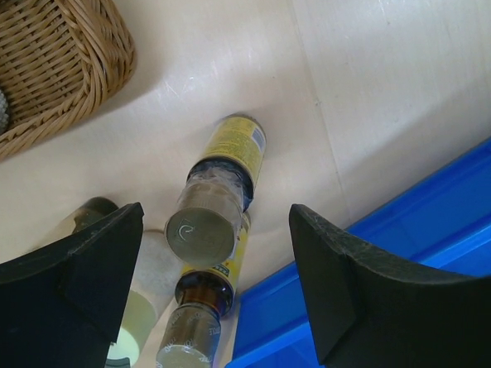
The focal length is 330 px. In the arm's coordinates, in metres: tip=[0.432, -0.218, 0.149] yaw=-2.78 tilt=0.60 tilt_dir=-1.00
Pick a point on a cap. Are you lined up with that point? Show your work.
Cap: at (190, 342)
Where the gripper would land, going straight down: (215, 209)
Error right in the image: about -0.011 m
Error up in the image: about -0.063 m
Image right, in the arm's axes = (cos(yaw), sin(yaw)) = (cos(-2.78), sin(-2.78)) = (-0.935, -0.354)
Image up, in the arm's axes = (-sin(yaw), cos(yaw)) = (0.354, -0.935)
Move = error right * image right + error up * image up = -0.011 * (-0.935, -0.354) + (-0.063) * (0.354, -0.935) = (-0.012, 0.063) m
Target = tip + move = (0.432, -0.218) + (-0.012, 0.063) = (0.420, -0.155) m
Length of the move = sqrt((-0.012)^2 + 0.063^2) = 0.064 m
Lined up (within 0.02 m)? 0.064 >= 0.02, so no
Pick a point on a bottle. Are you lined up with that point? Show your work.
Bottle: at (204, 293)
Where the gripper would land, going straight down: (215, 209)
Error right in the image: about -0.010 m
Error up in the image: about -0.061 m
Image right, in the arm's axes = (cos(yaw), sin(yaw)) = (cos(-2.78), sin(-2.78)) = (-0.935, -0.354)
Image up, in the arm's axes = (-sin(yaw), cos(yaw)) = (0.354, -0.935)
Move = error right * image right + error up * image up = -0.010 * (-0.935, -0.354) + (-0.061) * (0.354, -0.935) = (-0.012, 0.061) m
Target = tip + move = (0.432, -0.218) + (-0.012, 0.061) = (0.420, -0.157) m
Length of the move = sqrt((-0.012)^2 + 0.061^2) = 0.062 m
Lined up (within 0.02 m)? 0.062 >= 0.02, so no
